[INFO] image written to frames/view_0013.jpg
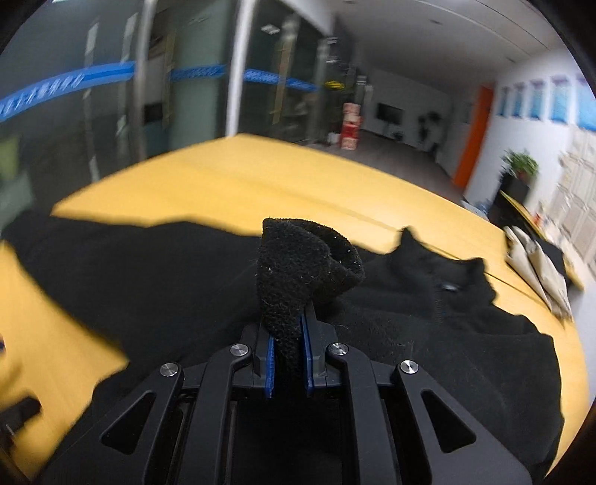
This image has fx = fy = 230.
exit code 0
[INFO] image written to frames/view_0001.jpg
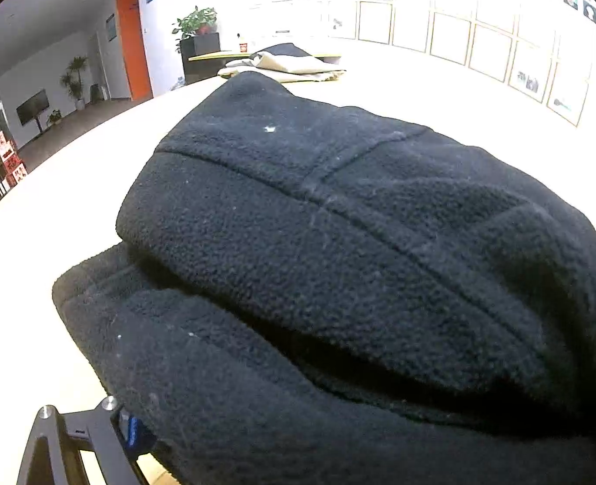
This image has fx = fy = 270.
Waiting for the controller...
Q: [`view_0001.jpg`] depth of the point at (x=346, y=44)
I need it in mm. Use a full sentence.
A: The estimated depth of the point at (x=346, y=44) from the camera is 1423 mm.
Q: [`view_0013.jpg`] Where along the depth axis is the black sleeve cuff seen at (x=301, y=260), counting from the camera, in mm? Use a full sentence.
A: Relative to the camera, the black sleeve cuff seen at (x=301, y=260) sits at a depth of 106 mm.
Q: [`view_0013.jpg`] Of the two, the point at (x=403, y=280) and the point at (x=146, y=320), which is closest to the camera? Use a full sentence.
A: Looking at the point at (x=403, y=280) and the point at (x=146, y=320), the camera sits closer to the point at (x=146, y=320).
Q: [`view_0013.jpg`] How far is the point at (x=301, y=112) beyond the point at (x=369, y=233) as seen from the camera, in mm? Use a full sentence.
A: Measured from the camera, the point at (x=301, y=112) sits behind the point at (x=369, y=233) by 2826 mm.
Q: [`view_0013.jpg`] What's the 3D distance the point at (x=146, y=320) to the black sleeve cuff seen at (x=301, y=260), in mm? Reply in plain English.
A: Straight-line distance, the point at (x=146, y=320) to the black sleeve cuff seen at (x=301, y=260): 159 mm.
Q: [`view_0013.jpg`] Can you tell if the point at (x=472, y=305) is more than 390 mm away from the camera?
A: nope
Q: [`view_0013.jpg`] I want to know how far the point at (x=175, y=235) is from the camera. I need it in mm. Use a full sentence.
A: The photo places the point at (x=175, y=235) at a depth of 261 mm.
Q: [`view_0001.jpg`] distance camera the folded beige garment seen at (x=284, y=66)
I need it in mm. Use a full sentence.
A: The camera sees the folded beige garment seen at (x=284, y=66) at a depth of 600 mm.
